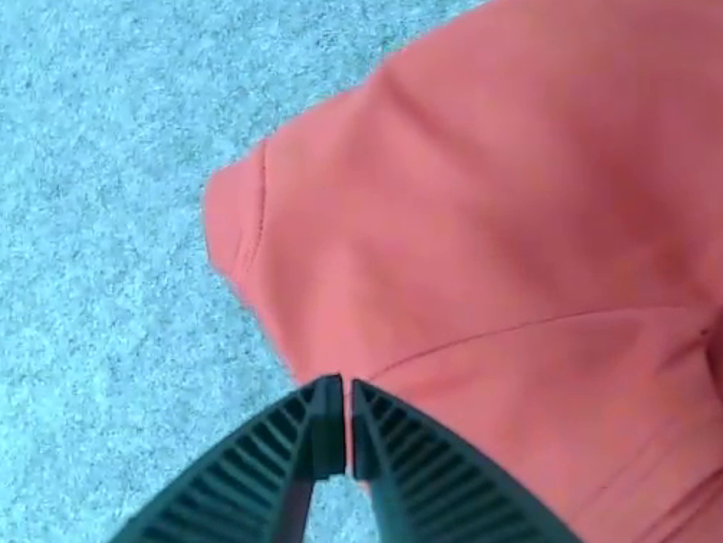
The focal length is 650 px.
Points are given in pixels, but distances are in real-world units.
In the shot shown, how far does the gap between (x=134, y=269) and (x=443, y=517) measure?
238mm

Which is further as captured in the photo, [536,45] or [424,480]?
[536,45]

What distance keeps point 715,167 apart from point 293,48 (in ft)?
0.574

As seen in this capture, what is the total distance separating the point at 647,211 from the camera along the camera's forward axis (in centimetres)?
21.5

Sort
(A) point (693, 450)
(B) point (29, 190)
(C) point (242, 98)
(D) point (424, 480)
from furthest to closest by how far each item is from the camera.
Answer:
(B) point (29, 190), (C) point (242, 98), (A) point (693, 450), (D) point (424, 480)

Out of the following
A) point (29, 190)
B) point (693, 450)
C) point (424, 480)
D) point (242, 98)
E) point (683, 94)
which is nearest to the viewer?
point (424, 480)

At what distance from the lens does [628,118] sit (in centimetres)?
22.0

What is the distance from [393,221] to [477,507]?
0.151m

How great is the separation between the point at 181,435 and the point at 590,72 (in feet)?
0.696

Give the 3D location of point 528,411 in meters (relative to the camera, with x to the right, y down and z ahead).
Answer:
(0.050, 0.042, 0.194)

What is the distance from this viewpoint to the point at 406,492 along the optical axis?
0.322 feet

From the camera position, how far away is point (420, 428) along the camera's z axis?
112 mm

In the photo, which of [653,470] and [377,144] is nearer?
[653,470]

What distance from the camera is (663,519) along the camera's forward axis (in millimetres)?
193

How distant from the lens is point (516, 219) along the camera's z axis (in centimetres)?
22.1

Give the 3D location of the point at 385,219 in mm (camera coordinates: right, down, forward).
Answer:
(9, -19, 235)

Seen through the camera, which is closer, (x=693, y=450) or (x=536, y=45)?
(x=693, y=450)

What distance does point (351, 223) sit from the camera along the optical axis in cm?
23.8

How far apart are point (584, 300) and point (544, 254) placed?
2.0cm

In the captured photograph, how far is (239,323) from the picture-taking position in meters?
0.271

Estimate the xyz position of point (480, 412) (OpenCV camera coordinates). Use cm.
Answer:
(3.7, 4.3, 19.7)

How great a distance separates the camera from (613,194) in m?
0.218

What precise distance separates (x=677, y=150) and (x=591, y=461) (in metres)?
0.107
